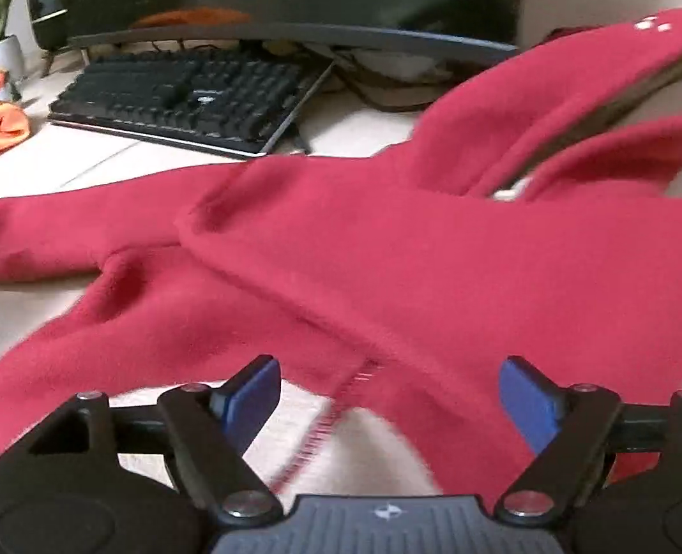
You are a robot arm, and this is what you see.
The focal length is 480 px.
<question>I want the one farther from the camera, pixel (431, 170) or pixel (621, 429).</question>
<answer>Pixel (431, 170).</answer>
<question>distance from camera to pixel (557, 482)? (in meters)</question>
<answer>0.060 m.</answer>
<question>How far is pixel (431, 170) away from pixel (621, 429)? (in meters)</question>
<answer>0.261 m.</answer>
